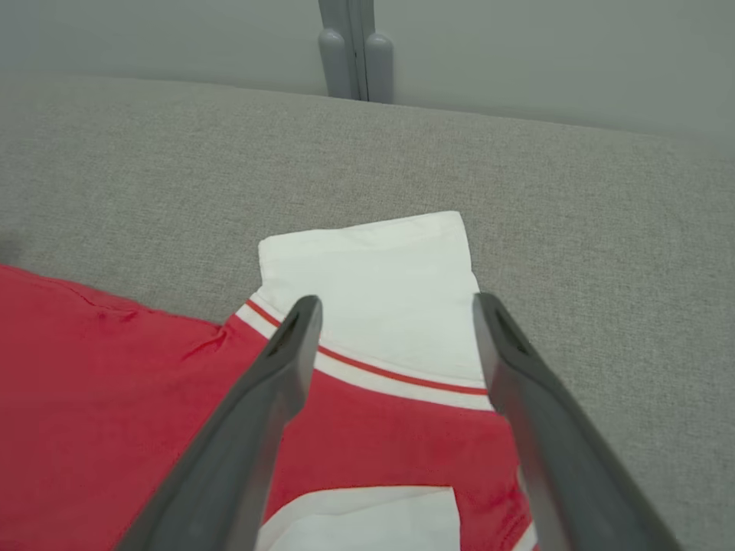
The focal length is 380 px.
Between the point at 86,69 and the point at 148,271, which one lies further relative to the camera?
the point at 86,69

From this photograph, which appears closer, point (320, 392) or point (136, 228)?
point (320, 392)

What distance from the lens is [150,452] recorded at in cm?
20.3

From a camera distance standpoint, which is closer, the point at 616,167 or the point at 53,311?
the point at 53,311

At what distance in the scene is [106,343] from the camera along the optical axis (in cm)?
22.2

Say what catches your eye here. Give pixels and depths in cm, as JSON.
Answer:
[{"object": "grey post", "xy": [355, 50], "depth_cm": 55.4}]

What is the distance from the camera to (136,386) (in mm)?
217

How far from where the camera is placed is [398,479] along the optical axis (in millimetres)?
190

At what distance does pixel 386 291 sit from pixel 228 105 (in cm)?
21.9

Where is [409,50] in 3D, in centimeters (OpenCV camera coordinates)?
(6.1, -32.2, 53.1)

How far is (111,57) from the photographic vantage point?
66.3 centimetres

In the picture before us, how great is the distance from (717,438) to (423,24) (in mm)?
532

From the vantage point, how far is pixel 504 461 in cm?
19.0

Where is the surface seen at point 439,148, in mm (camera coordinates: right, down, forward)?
(55, -97, 286)

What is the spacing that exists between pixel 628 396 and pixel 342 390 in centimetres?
16.3

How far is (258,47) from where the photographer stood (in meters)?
0.584

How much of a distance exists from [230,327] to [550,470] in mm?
197

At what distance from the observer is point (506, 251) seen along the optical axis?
0.802 ft
